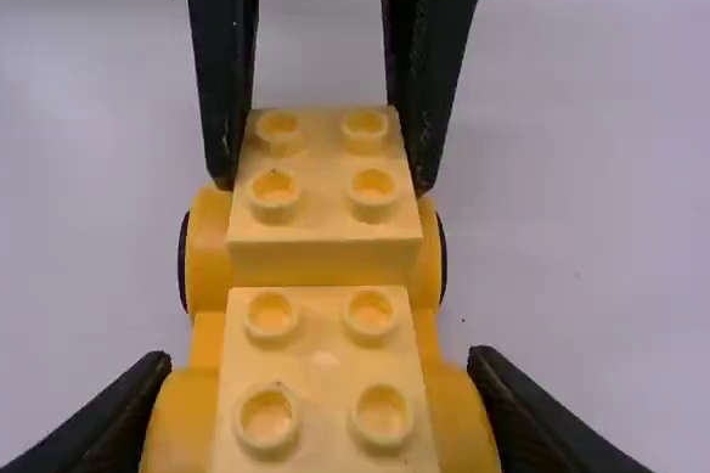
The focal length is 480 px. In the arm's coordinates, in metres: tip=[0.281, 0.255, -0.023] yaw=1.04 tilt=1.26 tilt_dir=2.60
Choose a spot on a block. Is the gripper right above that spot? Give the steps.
Block: pixel (322, 392)
Spot straight below the gripper: (325, 377)
Gap right in the image ≈ -0.001 m
Gap up in the image ≈ -0.012 m
Image right, in the arm's axes = (cos(yaw), sin(yaw)) = (cos(1.04), sin(1.04)) = (0.506, 0.862)
Image up, in the arm's axes = (-sin(yaw), cos(yaw)) = (-0.862, 0.506)
Move = gap right × image right + gap up × image up = -0.001 × (0.506, 0.862) + (-0.012) × (-0.862, 0.506) = (0.010, -0.007) m
Target = tip + move = (0.281, 0.255) + (0.010, -0.007) = (0.291, 0.248) m
Length of the move = √(0.010² + (-0.007)²) = 0.012 m
Lined up (within 0.02 m)? 0.012 < 0.02, so yes
